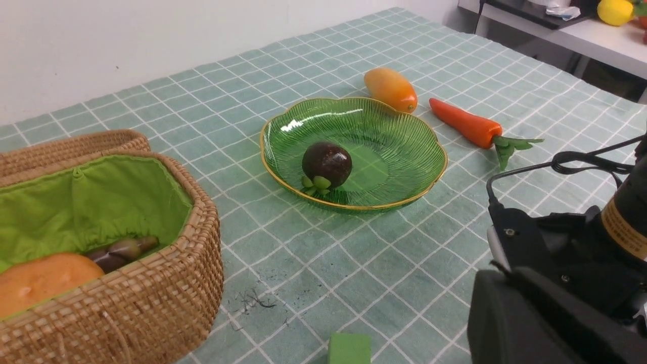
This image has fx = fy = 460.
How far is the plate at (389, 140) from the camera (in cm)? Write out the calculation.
Actual size ≈ 25.1 cm
Opposite edges: (261, 157), (445, 151)
Size in the image = sqrt((445 - 261)^2 + (157 - 151)^2) = 184 px
Distance = focal length * actual size / size in the image = 460 * 25.1 / 184 = 62.8 cm
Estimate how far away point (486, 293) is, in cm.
10.4
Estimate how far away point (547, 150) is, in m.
0.750
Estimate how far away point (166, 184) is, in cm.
42.9
